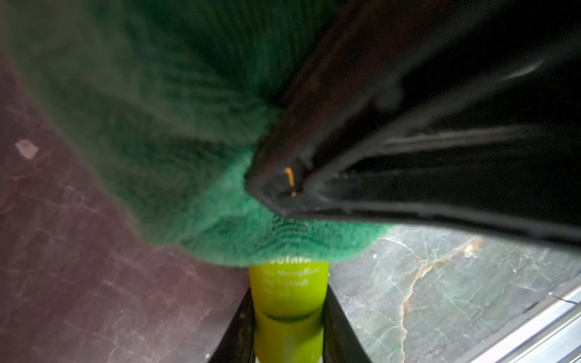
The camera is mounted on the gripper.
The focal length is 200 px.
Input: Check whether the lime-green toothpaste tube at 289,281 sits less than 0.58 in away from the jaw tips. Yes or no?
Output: no
